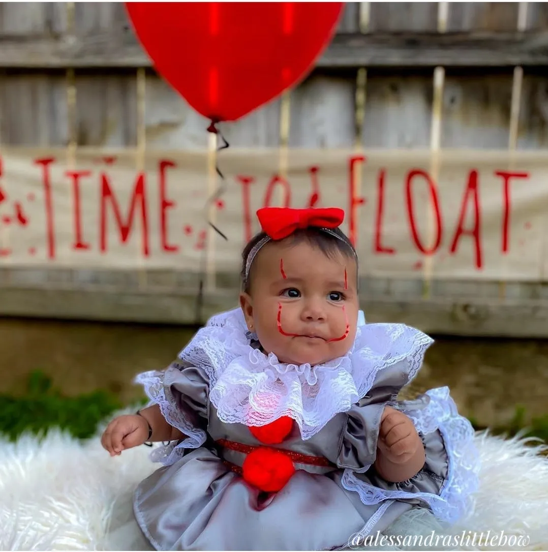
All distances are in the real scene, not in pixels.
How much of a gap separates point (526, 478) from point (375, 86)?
113 cm

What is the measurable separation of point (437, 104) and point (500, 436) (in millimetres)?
942

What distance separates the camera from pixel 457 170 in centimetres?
160

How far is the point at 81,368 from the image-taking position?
1.81 meters

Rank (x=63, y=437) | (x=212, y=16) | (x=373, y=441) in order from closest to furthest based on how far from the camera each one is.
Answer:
1. (x=373, y=441)
2. (x=212, y=16)
3. (x=63, y=437)

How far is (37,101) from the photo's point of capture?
1.73 metres

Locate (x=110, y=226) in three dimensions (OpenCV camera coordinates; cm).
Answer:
(-52, -16, 173)

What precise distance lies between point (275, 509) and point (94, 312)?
1.14 metres

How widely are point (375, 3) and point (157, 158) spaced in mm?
794

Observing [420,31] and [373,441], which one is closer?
[373,441]

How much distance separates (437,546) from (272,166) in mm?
1147

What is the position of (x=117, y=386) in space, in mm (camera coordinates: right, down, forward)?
(-519, 367, 1805)

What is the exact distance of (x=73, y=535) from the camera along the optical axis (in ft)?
2.68

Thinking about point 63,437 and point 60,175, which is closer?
point 63,437

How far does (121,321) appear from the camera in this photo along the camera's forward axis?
1.76 metres

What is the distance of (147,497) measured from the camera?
854 mm

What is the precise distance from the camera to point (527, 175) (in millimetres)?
1584

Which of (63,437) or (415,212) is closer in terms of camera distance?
(63,437)

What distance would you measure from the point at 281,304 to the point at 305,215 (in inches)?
5.5

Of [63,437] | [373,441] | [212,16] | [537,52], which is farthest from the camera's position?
[537,52]

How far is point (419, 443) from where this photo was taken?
79 centimetres

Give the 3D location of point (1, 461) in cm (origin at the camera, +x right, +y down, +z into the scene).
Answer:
(-54, 37, 108)

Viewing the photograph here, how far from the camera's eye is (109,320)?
1756 millimetres
